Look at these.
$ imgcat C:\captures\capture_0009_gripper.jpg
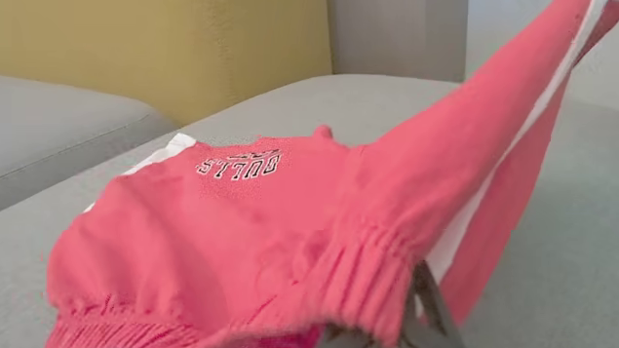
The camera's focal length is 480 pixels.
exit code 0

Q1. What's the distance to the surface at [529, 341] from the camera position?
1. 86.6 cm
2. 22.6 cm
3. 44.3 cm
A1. 2. 22.6 cm

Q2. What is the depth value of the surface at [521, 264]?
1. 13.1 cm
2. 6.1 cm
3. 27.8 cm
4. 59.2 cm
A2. 3. 27.8 cm

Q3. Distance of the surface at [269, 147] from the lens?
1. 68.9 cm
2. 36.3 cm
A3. 2. 36.3 cm

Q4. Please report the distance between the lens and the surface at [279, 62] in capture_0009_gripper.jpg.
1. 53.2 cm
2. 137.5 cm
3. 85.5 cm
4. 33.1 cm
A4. 3. 85.5 cm

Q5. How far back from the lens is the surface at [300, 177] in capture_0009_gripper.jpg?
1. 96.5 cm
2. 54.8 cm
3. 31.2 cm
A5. 3. 31.2 cm

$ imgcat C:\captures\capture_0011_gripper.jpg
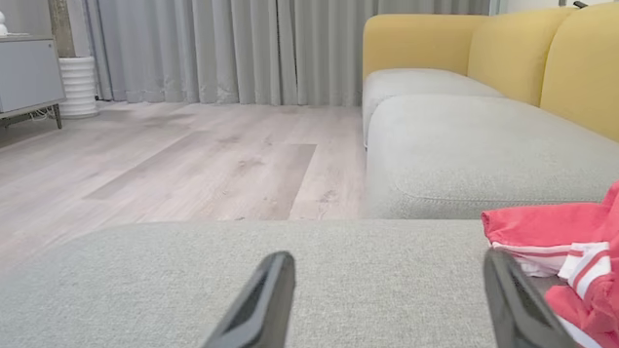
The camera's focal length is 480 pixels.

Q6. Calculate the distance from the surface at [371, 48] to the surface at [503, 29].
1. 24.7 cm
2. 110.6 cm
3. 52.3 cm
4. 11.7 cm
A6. 2. 110.6 cm

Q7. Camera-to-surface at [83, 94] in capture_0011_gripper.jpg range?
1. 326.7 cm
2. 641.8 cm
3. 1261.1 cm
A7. 1. 326.7 cm

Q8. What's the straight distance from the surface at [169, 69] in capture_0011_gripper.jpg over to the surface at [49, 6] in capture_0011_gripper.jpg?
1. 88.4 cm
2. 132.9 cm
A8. 1. 88.4 cm

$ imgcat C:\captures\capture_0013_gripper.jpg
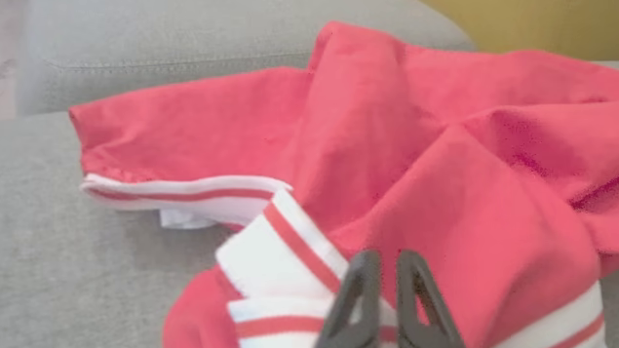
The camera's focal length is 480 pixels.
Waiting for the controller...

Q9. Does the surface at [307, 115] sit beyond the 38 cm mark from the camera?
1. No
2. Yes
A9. 1. No

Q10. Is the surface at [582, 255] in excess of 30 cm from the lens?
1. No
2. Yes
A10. 1. No

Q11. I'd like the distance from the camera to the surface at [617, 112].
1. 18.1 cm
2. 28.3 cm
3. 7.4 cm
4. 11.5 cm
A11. 1. 18.1 cm

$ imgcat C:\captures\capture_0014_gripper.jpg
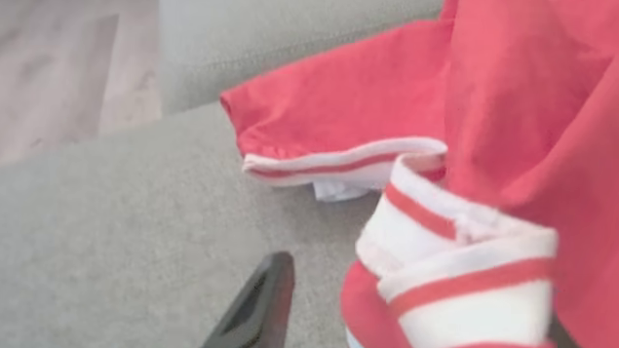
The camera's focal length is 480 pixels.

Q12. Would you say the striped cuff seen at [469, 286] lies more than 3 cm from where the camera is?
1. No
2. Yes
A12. 2. Yes

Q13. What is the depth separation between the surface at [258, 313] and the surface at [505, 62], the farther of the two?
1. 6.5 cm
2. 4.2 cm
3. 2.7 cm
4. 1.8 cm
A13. 2. 4.2 cm

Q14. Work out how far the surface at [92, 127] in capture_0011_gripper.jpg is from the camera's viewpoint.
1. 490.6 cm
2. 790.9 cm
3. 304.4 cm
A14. 3. 304.4 cm

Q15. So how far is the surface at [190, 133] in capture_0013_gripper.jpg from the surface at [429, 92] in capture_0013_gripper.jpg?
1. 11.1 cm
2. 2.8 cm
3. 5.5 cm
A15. 1. 11.1 cm

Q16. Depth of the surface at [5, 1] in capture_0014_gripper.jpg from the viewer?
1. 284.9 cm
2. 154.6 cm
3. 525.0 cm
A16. 1. 284.9 cm

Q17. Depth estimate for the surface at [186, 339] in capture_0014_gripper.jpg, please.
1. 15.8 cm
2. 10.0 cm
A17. 1. 15.8 cm

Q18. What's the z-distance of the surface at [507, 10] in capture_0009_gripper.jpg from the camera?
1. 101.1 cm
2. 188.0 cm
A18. 1. 101.1 cm

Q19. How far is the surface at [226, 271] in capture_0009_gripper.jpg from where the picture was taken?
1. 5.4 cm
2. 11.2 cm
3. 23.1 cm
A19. 3. 23.1 cm

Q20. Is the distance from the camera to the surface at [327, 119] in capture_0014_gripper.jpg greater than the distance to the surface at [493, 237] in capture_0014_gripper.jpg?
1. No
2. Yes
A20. 2. Yes

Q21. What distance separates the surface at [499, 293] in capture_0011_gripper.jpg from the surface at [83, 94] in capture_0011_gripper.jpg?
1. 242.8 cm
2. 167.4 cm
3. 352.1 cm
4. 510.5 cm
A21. 3. 352.1 cm

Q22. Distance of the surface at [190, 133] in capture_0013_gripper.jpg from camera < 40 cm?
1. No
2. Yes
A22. 2. Yes

